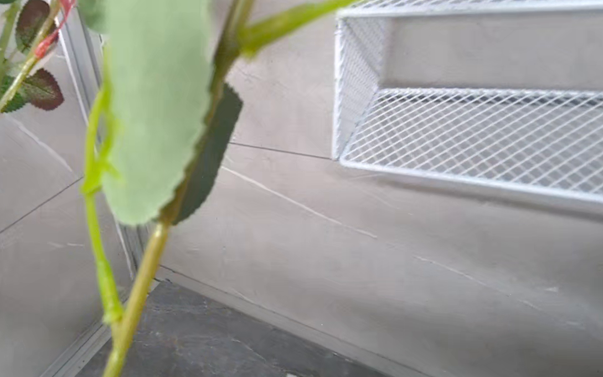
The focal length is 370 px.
What is the Euclidean distance between point (566, 94) and point (460, 170) in m? Reply in plain English.
distance from point (566, 94) to point (460, 170) is roughly 0.104m
What is the Euclidean distance between point (221, 360) and point (370, 362) in m? Reply in plain English.
distance from point (221, 360) to point (370, 362) is roughly 0.177m
What is the Euclidean distance between point (405, 39) and point (37, 285) in m? Reply in plain English.
distance from point (405, 39) to point (37, 285) is roughly 0.481m
Could you estimate how much farther point (75, 278) is from the camera than point (566, 94) in m? Reply in plain English.
The extra depth of point (75, 278) over point (566, 94) is 0.168m.
Is point (405, 39) farther from the camera than point (37, 285)?
No.
